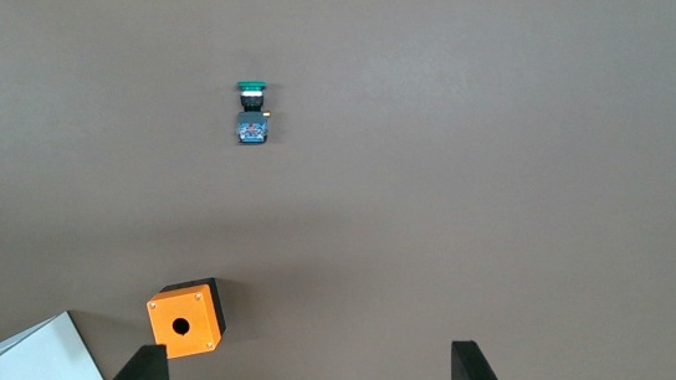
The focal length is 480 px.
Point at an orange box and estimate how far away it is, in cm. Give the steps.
Location: (187, 317)
Endpoints: (152, 328), (220, 313)
Size in the image = √((220 - 152)² + (328 - 313)²) = 70 px
Physical size ≈ 8.5 cm
Distance from the camera = focal length · physical size / size in the image = 480 · 8.5 / 70 = 58.3 cm
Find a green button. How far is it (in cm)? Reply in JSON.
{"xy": [250, 112], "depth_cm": 61.6}
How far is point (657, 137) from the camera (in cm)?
64.2
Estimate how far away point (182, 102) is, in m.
0.639
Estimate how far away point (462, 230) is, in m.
0.655
